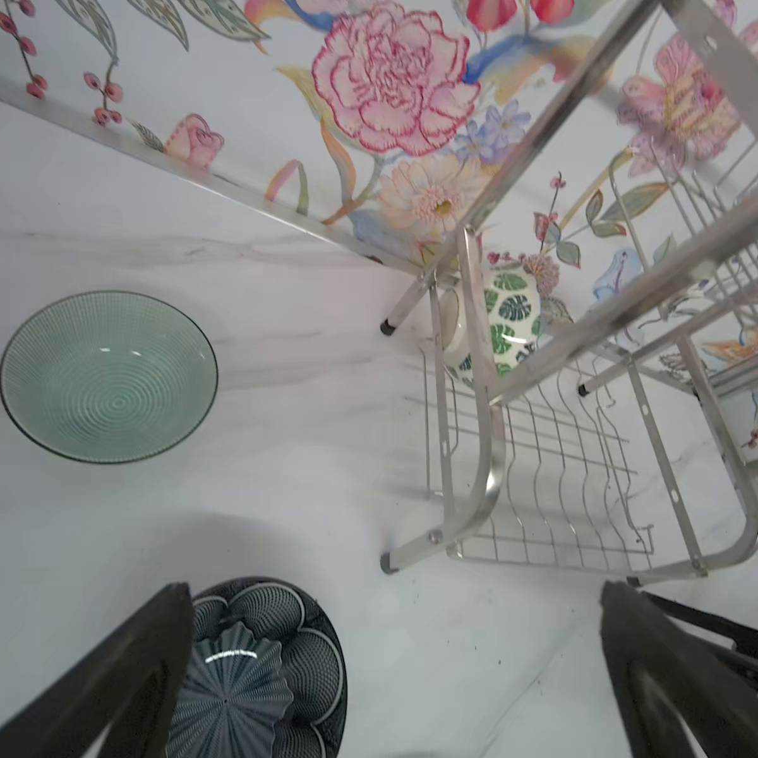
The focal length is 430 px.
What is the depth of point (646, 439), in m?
0.630
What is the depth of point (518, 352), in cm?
34.5
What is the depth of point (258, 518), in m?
0.322
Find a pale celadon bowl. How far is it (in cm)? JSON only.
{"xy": [108, 378], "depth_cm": 29.9}
